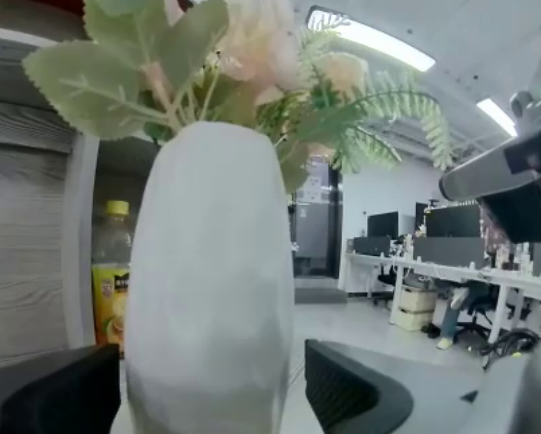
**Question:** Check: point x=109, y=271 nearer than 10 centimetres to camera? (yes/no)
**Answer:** no

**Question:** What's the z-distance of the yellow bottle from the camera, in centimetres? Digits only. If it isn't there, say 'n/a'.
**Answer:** 19

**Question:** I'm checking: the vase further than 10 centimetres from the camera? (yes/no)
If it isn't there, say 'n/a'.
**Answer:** no

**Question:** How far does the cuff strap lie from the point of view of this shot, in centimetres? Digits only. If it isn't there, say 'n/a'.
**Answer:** n/a

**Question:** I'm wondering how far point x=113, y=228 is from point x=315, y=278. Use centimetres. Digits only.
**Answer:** 358

